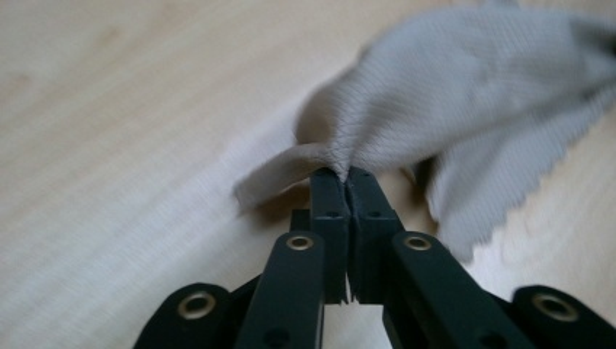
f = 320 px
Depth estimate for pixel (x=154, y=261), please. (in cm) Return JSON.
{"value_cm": 12.8}
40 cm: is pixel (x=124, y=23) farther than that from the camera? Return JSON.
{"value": false}
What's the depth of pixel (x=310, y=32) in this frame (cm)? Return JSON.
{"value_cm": 18.6}
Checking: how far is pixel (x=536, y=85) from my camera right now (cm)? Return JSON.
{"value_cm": 17.1}
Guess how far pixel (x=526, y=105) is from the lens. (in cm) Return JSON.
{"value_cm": 17.1}
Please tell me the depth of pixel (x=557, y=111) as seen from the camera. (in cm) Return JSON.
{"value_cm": 17.9}
